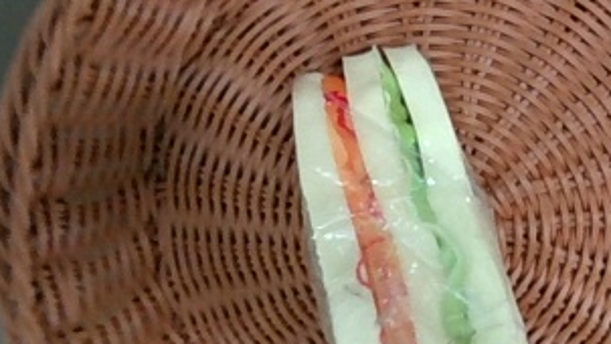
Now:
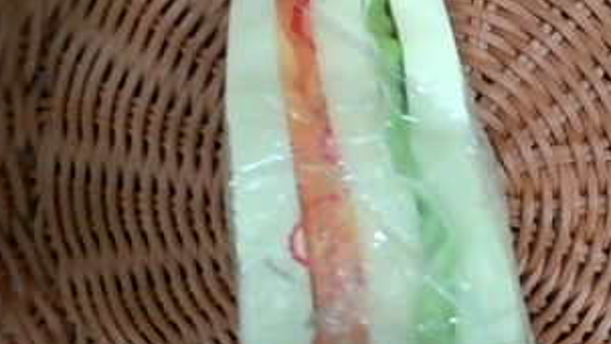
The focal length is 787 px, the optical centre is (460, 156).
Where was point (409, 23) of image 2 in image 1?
[419, 113]
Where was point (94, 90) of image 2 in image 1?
[195, 173]
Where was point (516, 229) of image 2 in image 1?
[512, 243]
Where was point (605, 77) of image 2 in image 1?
[564, 128]
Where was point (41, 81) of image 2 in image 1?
[156, 170]
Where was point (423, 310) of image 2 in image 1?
[447, 308]
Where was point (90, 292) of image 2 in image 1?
[205, 320]
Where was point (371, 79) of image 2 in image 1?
[397, 157]
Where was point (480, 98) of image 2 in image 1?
[475, 152]
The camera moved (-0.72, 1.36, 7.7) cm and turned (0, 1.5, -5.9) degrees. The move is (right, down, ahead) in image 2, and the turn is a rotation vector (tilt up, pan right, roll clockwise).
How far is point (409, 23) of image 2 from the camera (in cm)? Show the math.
Same point in image 1: (419, 113)
Lens distortion: small
With the camera's turn undone = (419, 113) rotated by (0, -1.5, 5.9) degrees = (403, 108)
Shift in y = 108 - 23 = 85 px
Pixels from centre = 108 - 156 = -48 px
Depth = (focal length × move down - pixels from centre × move ahead) / shift = (787 × 1.36 - (-48) × 7.7) / 85 = (1070.32 - (-369.6)) / 85 = 1439.92 / 85 = 16.9 cm
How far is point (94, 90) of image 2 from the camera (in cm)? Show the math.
Same point in image 1: (195, 173)
Lens distortion: small
With the camera's turn undone = (195, 173) rotated by (0, -1.5, 5.9) degrees = (172, 145)
Shift in x = 172 - 94 = 78 px
Pixels from centre = 172 - 460 = -288 px
Depth = (focal length × move right - pixels from centre × move ahead) / shift = (787 × (-0.72) - (-288) × 7.7) / 78 = (-566.64 - (-2217.6)) / 78 = 1650.96 / 78 = 21.2 cm
